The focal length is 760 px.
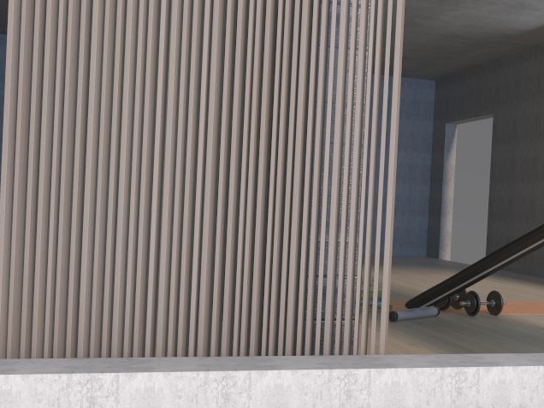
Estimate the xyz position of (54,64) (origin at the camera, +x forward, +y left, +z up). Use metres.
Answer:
(2.09, 0.58, 0.37)

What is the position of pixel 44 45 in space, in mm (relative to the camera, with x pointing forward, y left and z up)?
(2092, 607, 423)

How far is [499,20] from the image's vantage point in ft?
26.0

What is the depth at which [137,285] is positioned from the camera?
2124 mm

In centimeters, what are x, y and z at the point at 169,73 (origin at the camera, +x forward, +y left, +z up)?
(214, 28, 36)

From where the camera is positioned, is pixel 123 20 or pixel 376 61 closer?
pixel 123 20

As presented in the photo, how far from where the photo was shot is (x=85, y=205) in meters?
2.09

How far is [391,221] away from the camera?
90.3 inches

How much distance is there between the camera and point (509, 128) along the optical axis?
953 centimetres

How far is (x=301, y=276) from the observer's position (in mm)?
2226

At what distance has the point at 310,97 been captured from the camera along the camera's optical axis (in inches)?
87.7

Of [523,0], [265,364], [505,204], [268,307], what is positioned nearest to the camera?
[265,364]

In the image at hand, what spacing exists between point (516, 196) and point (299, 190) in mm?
7643

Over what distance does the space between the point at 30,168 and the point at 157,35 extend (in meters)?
0.50

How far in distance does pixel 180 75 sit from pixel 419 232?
9.96 m

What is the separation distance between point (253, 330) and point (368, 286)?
1.23ft

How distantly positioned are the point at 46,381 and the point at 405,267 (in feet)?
25.5

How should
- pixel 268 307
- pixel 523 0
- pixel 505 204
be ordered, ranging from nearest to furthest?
pixel 268 307, pixel 523 0, pixel 505 204

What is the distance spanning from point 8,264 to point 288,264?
2.53ft

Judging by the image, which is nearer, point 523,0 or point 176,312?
point 176,312

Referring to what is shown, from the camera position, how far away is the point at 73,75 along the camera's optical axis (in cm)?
210

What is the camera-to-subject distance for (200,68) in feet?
7.20

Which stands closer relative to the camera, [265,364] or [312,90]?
[265,364]
